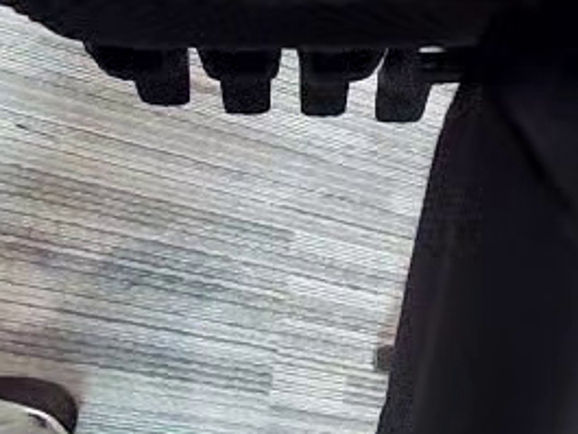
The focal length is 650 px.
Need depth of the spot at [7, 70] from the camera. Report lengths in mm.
The spot at [7, 70] sits about 547 mm away.
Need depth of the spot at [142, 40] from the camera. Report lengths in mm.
The spot at [142, 40] sits about 72 mm away.
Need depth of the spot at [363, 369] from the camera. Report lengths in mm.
The spot at [363, 369] sits about 613 mm away.
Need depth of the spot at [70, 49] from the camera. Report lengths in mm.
The spot at [70, 49] sits about 564 mm away.
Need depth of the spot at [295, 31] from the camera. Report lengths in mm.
The spot at [295, 31] sits about 67 mm away.
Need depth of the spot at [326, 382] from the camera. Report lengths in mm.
The spot at [326, 382] sits about 601 mm away.
